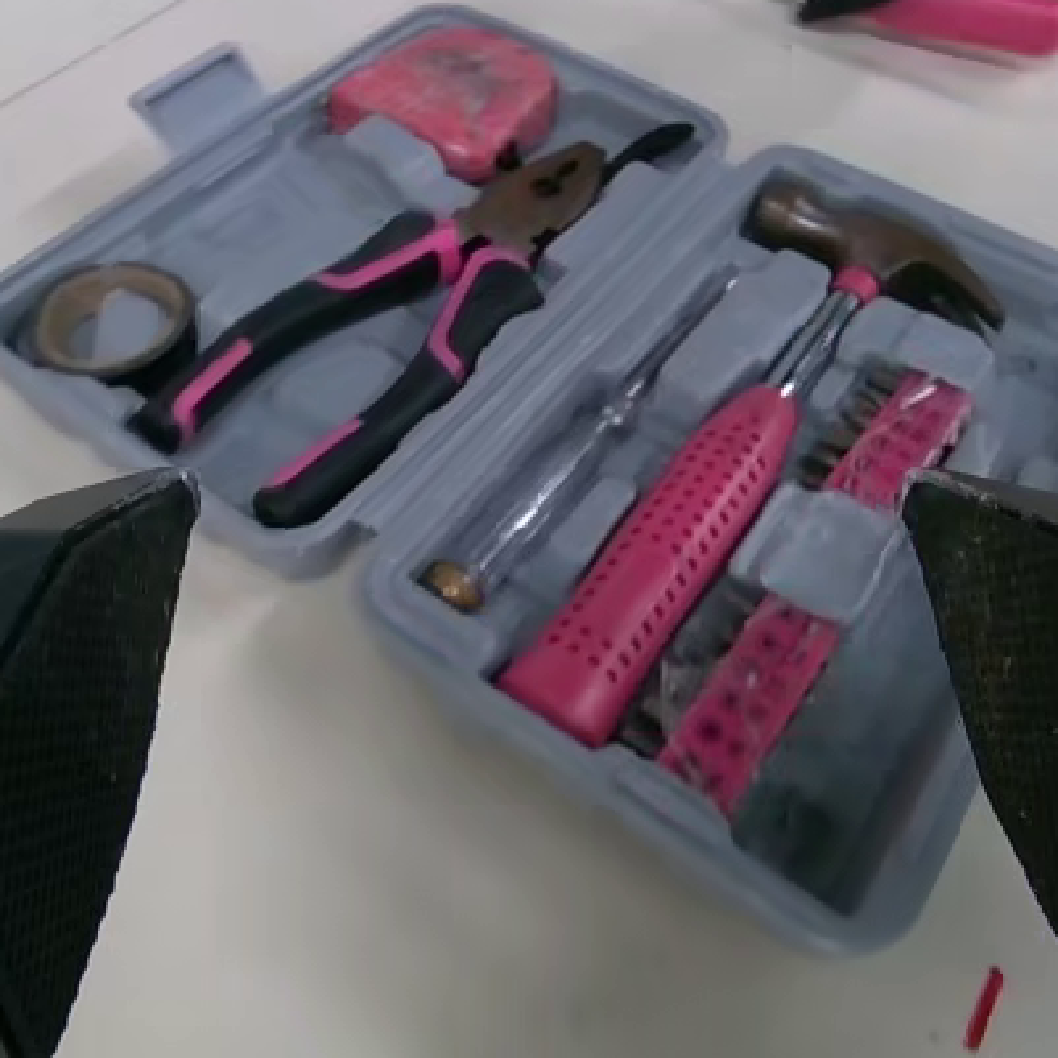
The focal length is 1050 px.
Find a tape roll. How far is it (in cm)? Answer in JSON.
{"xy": [80, 333], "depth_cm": 26.6}
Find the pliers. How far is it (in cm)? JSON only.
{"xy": [481, 251], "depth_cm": 27.8}
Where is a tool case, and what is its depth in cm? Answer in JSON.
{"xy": [832, 848], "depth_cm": 19.3}
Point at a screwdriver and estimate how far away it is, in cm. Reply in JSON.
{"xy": [961, 14], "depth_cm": 36.8}
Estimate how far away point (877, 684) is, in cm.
21.4
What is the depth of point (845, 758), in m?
0.204
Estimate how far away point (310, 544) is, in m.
0.223
